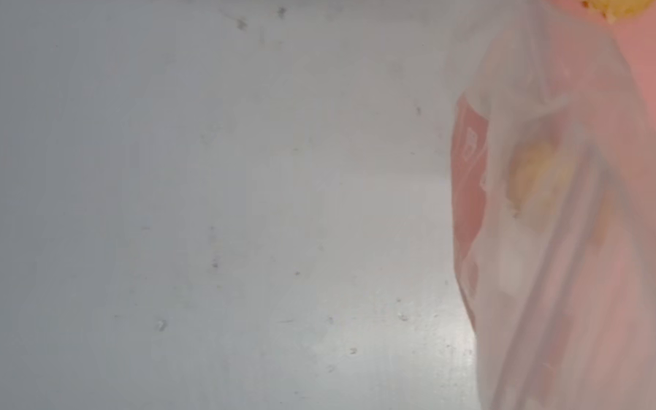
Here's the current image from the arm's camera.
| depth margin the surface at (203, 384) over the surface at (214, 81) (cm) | 3.9 |
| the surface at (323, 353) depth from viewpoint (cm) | 24.0 |
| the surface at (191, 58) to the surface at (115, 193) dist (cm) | 6.1 |
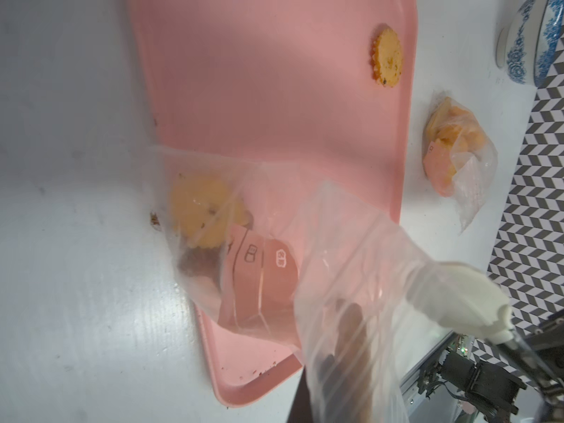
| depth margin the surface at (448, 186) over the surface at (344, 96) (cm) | 6.0 |
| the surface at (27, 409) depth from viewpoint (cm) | 12.8 |
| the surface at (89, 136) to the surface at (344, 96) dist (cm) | 17.7 |
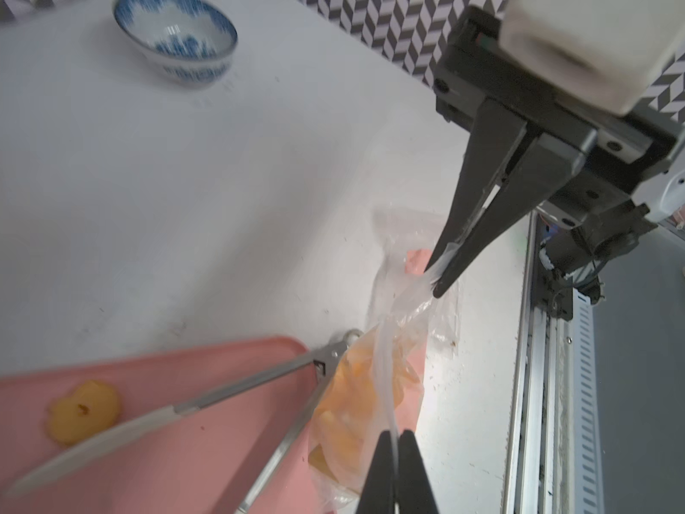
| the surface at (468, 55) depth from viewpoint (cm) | 11.8 |
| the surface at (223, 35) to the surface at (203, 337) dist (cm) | 37.0 |
